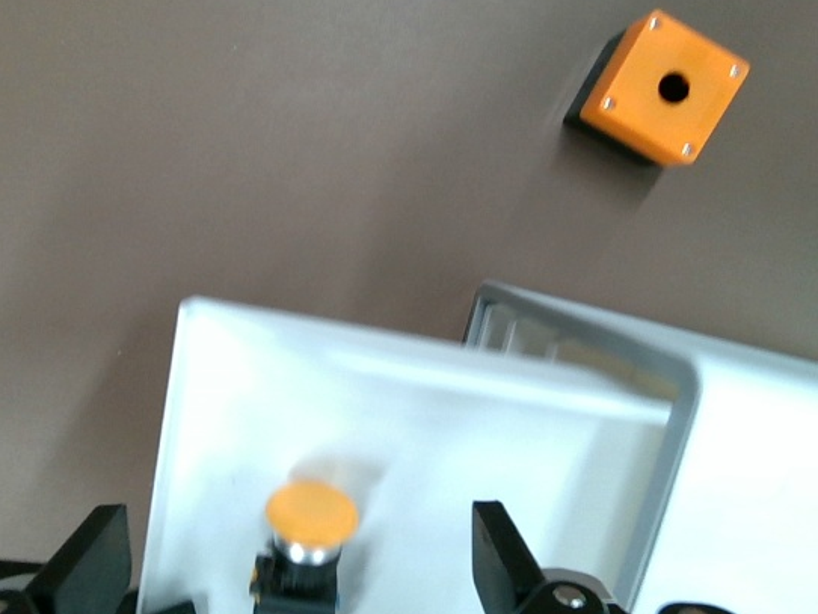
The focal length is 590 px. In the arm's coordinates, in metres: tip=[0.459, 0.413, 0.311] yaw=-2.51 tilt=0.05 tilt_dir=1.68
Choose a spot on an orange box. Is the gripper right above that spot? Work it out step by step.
Orange box: pixel (661, 85)
Going straight down, the gripper lands at: (316, 404)
Error right in the image: about 0.231 m
Error up in the image: about 0.163 m
Image right, in the arm's axes = (cos(yaw), sin(yaw)) = (cos(-2.51), sin(-2.51)) = (-0.807, -0.590)
Image up, in the arm's axes = (-sin(yaw), cos(yaw)) = (0.590, -0.807)
Move = error right * image right + error up * image up = 0.231 * (-0.807, -0.590) + 0.163 * (0.590, -0.807) = (-0.090, -0.268) m
Goal = tip + move = (0.459, 0.413) + (-0.090, -0.268) = (0.369, 0.145) m
Length of the move = sqrt((-0.090)^2 + (-0.268)^2) = 0.283 m
Lined up (within 0.02 m)? 0.283 >= 0.02, so no
